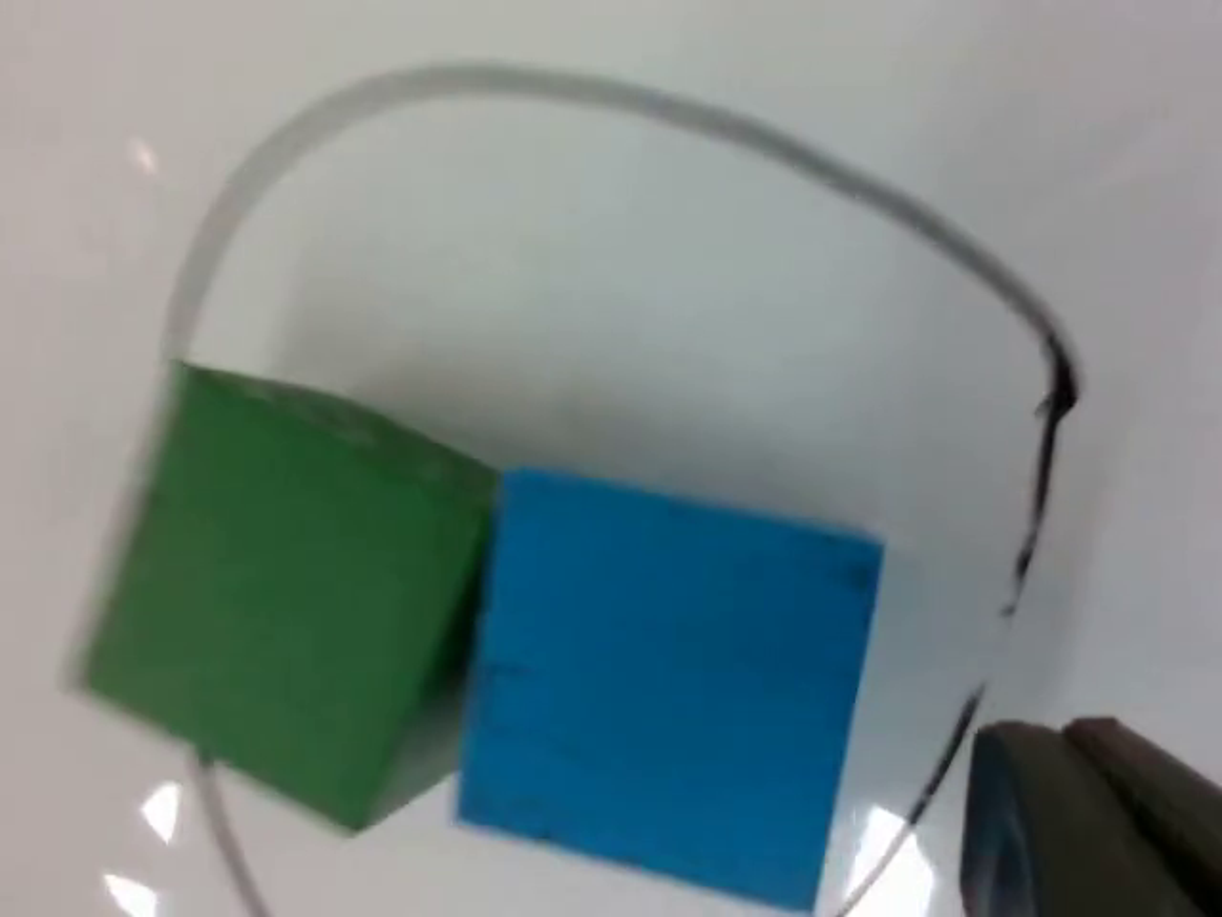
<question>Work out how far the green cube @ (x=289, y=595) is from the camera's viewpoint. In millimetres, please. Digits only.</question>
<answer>161</answer>
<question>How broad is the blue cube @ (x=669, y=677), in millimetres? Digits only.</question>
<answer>49</answer>
